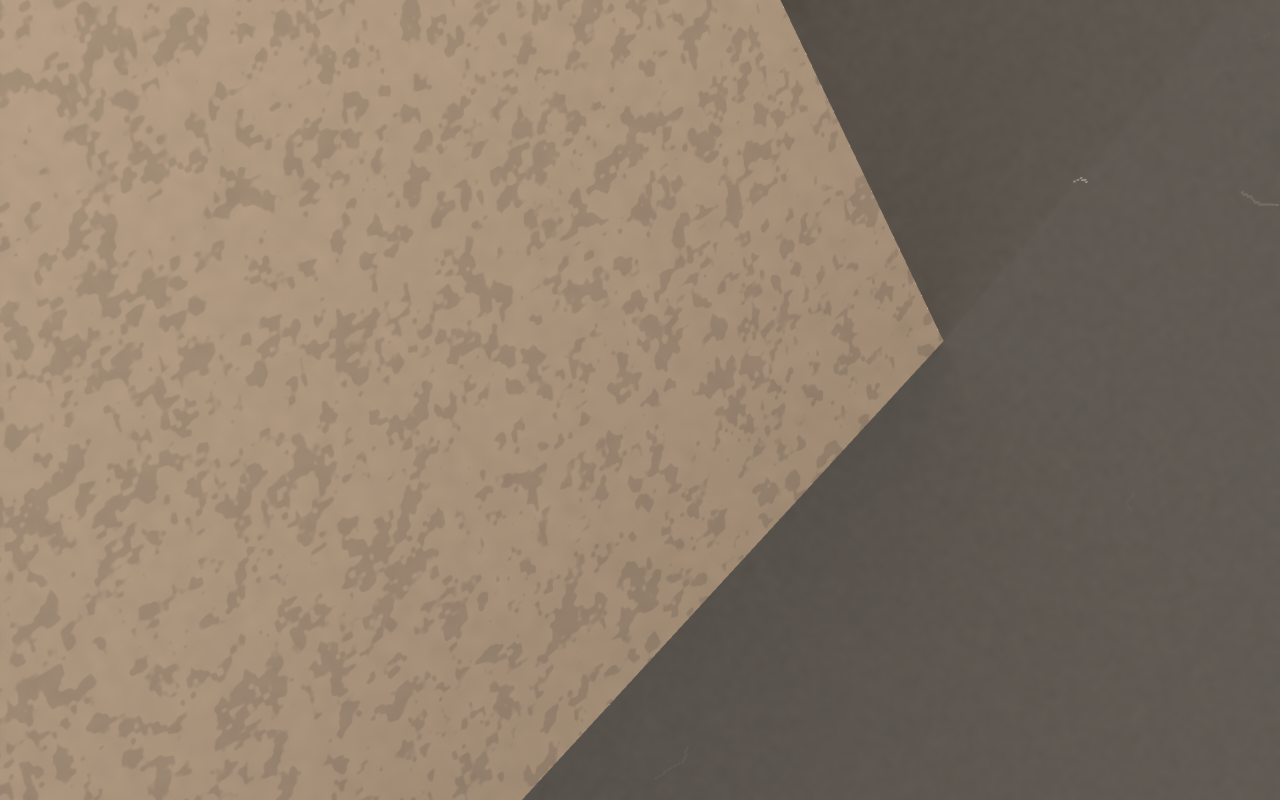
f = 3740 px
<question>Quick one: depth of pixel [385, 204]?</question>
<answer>456 mm</answer>
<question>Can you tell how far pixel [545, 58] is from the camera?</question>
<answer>467 mm</answer>
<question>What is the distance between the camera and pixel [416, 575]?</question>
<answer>477 mm</answer>
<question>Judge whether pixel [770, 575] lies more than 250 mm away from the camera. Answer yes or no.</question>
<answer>yes</answer>
